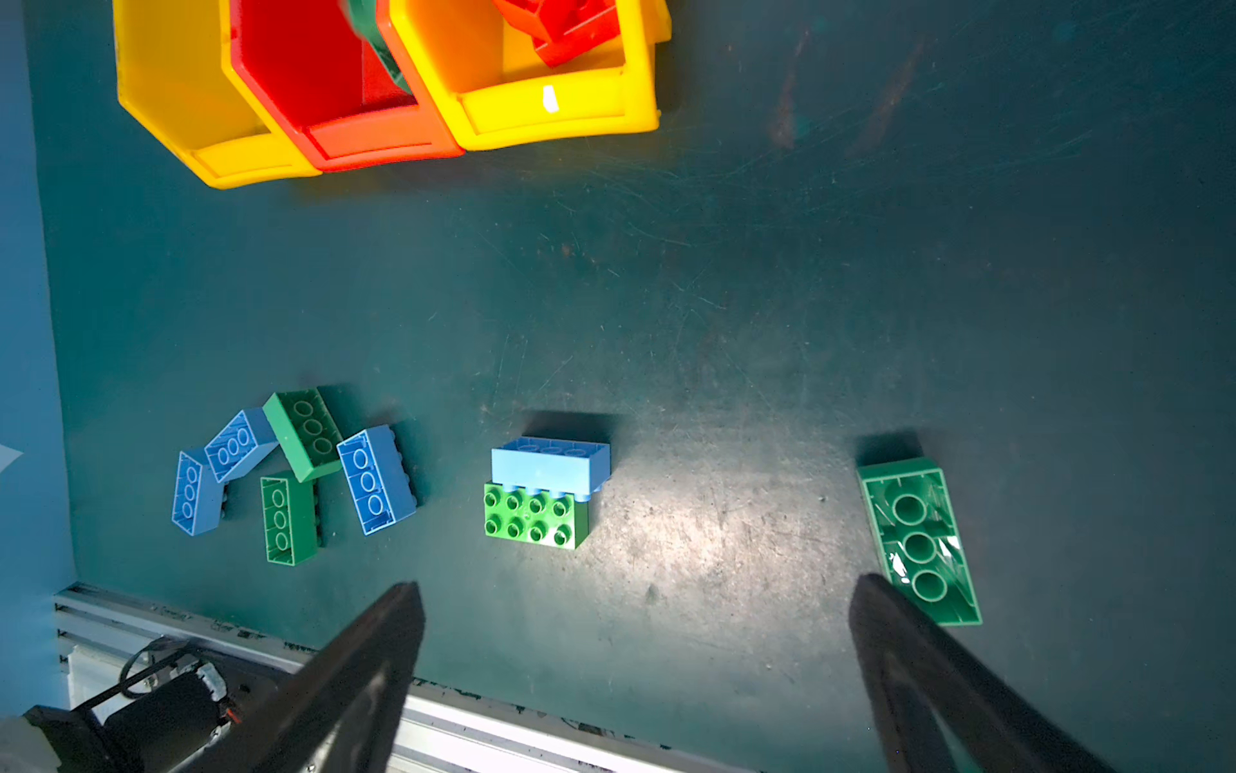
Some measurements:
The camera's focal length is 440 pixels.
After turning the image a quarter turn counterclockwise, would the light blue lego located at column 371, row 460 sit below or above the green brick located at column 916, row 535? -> Below.
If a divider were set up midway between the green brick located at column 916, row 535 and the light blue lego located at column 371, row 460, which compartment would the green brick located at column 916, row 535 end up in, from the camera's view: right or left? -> Right.
